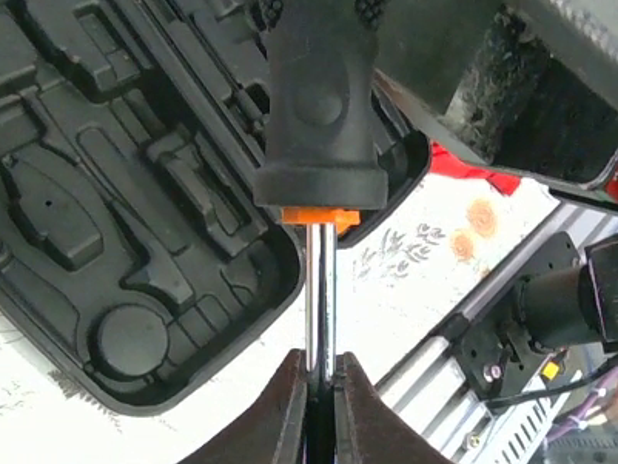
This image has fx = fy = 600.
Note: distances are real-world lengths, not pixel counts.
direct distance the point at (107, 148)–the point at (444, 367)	27.4 cm
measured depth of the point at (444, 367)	43.3 cm
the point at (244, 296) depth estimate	34.7 cm
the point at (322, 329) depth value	11.4 cm
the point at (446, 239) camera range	47.2 cm
